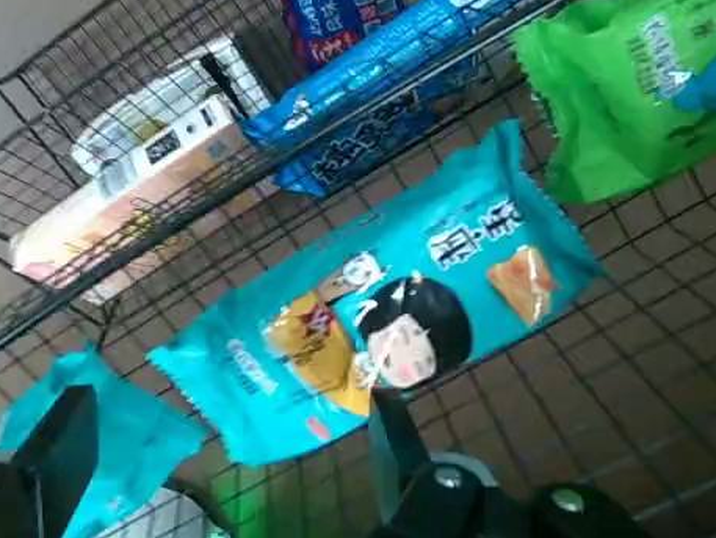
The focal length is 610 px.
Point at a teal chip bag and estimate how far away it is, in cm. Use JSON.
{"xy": [461, 265], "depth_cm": 15.8}
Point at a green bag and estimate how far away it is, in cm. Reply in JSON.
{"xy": [649, 77], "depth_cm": 13.7}
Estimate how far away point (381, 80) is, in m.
0.316
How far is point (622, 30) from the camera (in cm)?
13.4
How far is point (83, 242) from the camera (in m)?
0.353
